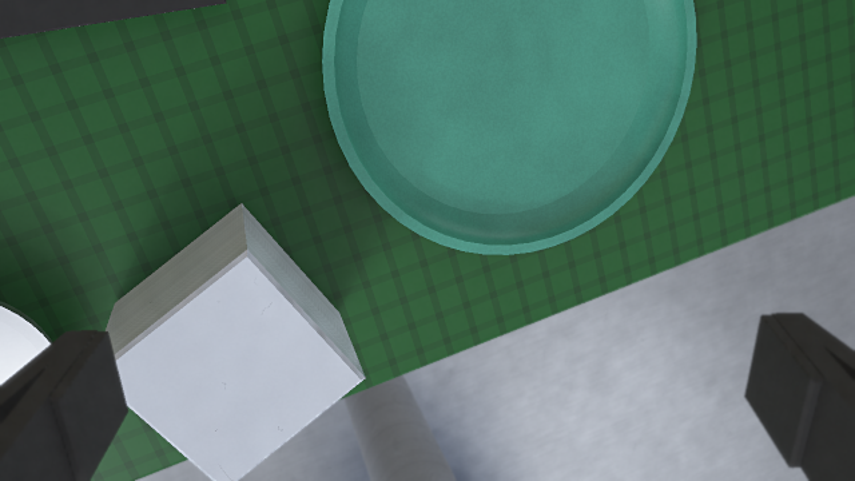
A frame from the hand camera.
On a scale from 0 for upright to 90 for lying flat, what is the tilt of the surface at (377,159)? 57°
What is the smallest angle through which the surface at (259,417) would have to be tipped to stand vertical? 90°
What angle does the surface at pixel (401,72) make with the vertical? 90°
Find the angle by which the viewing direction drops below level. 67°
